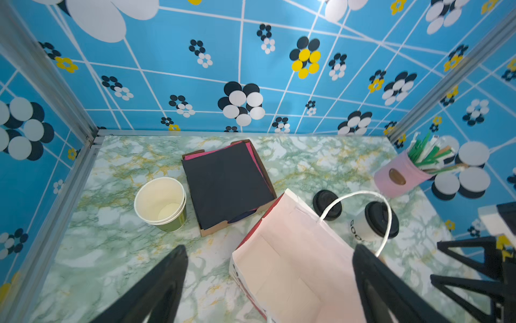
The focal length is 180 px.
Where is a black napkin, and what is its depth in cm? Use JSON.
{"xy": [225, 184], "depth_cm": 49.8}
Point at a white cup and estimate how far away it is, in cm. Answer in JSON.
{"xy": [358, 226], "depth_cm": 50.8}
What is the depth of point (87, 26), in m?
0.387
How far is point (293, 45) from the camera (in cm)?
48.7
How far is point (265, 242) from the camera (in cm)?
48.3
